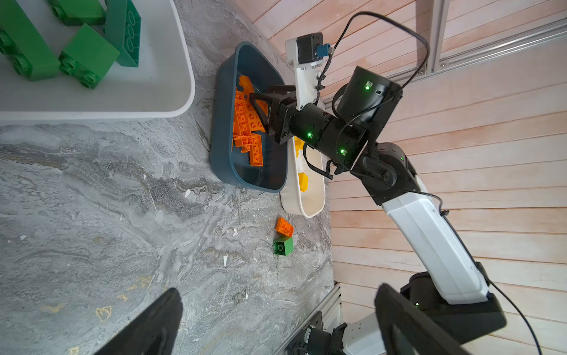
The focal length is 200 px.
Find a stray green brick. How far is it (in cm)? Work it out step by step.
Position in the image: (87, 57)
Edge pixels: (73, 76), (103, 38)
Span in pixels = √((103 − 73)² + (76 − 38)²) = 48 px
Actual span ≈ 4.8 cm
Distance = focal length × actual span ÷ span in pixels = 200 × 4.8 ÷ 48 = 20.0 cm
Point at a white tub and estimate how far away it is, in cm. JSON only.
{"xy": [296, 200], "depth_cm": 47.8}
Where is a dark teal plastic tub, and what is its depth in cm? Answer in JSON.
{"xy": [247, 63], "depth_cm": 39.3}
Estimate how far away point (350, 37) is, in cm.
57.0
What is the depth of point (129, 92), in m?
0.250
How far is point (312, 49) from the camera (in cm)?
28.2
